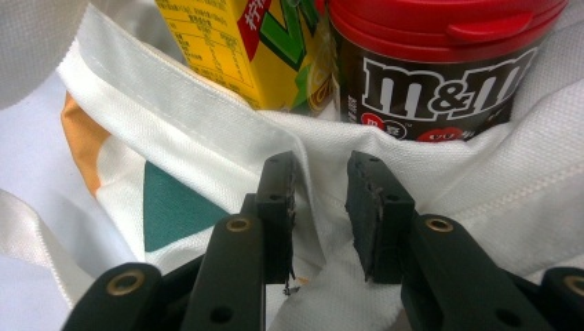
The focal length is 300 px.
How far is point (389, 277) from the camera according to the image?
7.3 cm

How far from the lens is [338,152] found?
9.5 cm

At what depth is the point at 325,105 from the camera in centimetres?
13.8

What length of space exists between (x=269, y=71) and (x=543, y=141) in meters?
0.083

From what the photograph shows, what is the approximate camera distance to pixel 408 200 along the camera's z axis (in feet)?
0.223

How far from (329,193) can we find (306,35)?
0.059 meters

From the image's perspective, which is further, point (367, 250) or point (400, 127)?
point (400, 127)

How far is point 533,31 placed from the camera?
68 mm

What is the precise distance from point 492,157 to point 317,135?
5.0cm

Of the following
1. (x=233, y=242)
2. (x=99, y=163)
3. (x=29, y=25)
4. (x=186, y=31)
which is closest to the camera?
(x=233, y=242)

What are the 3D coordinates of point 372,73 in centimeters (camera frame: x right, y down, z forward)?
(2.4, -2.7, 8.7)

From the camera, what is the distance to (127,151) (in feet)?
0.470

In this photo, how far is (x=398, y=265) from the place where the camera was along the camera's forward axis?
2.83 inches

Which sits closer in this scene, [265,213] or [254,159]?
[265,213]

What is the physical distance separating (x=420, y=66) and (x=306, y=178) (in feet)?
0.141

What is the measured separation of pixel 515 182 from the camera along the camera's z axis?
7.8 cm

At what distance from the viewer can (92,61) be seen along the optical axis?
0.409ft

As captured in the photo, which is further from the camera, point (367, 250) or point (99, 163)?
point (99, 163)

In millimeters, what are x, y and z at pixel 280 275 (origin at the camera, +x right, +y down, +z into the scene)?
(-3, 26, 72)

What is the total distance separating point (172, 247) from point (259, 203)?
0.042 m

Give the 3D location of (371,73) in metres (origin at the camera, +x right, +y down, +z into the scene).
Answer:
(0.023, -0.027, 0.087)

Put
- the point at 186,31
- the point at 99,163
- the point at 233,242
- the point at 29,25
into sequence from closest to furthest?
the point at 233,242 < the point at 29,25 < the point at 186,31 < the point at 99,163

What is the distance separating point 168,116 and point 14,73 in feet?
0.149
